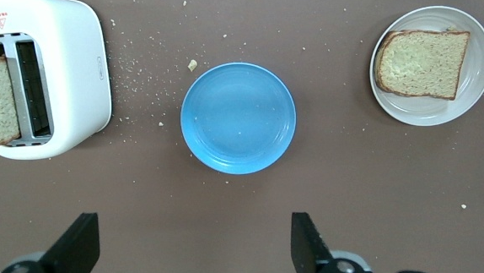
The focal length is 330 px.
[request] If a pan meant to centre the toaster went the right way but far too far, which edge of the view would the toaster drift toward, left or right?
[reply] Right
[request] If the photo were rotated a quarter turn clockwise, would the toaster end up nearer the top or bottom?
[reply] Top
